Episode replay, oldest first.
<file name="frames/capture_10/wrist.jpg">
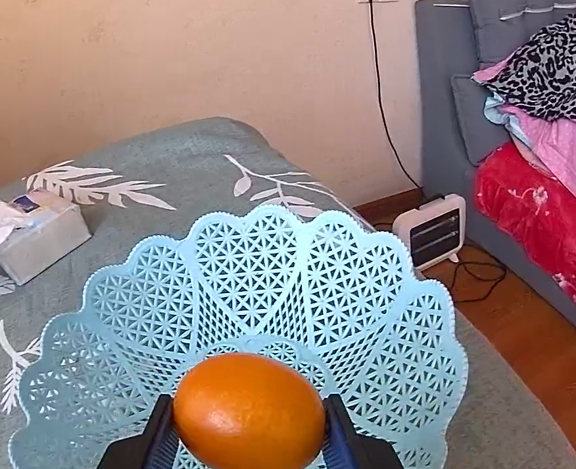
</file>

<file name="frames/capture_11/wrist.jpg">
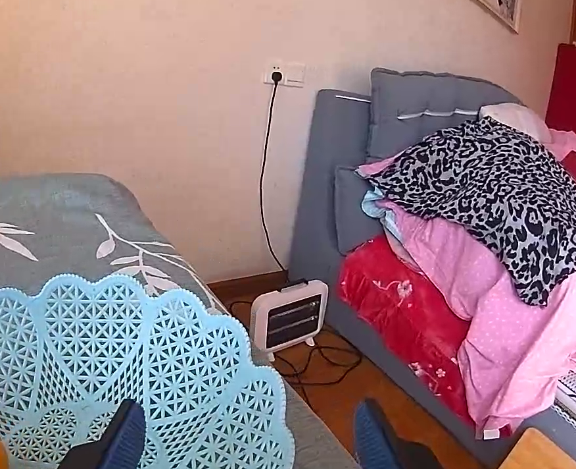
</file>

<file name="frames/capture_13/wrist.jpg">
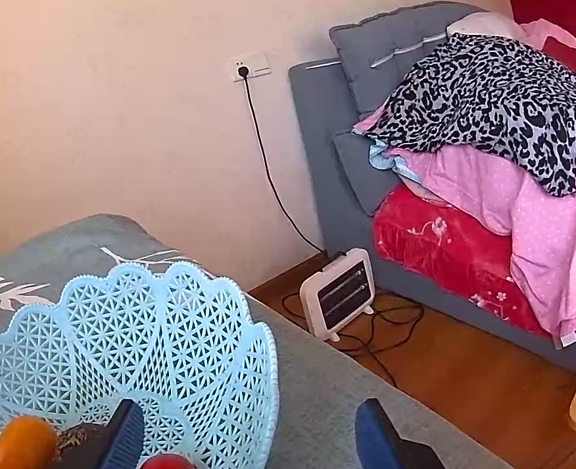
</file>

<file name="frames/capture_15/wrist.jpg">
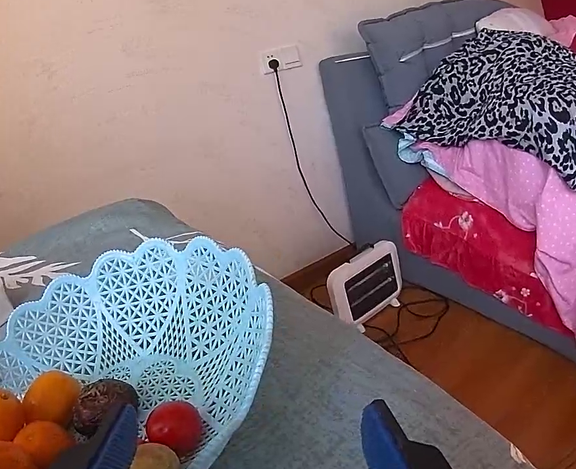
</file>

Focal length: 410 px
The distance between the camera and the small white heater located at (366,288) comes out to 1364 mm.
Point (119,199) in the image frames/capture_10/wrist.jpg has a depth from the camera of 429 mm.
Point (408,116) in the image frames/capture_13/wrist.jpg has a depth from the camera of 1345 mm.
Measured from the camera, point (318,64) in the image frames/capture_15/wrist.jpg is 1507 mm away.
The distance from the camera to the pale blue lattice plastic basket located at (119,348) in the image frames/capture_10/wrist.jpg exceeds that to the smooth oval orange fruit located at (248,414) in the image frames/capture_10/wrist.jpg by 129 mm.
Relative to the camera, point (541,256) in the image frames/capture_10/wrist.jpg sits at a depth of 1108 mm.
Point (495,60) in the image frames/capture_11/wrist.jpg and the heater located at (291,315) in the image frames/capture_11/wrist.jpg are 2060 mm apart.
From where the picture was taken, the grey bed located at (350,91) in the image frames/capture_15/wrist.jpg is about 1495 mm away.
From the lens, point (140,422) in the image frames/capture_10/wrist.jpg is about 198 mm away.
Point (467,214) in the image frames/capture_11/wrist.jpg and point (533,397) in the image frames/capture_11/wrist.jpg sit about 551 mm from each other.
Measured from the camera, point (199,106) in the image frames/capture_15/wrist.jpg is 1302 mm away.
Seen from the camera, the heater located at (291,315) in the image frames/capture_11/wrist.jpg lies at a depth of 1361 mm.
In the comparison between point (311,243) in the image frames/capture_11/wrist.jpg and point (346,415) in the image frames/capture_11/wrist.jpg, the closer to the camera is point (346,415) in the image frames/capture_11/wrist.jpg.
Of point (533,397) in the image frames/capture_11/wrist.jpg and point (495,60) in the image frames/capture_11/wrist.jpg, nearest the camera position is point (533,397) in the image frames/capture_11/wrist.jpg.
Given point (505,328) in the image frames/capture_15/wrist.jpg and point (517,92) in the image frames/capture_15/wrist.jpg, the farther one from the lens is point (505,328) in the image frames/capture_15/wrist.jpg.
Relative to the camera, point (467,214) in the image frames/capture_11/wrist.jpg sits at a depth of 1130 mm.
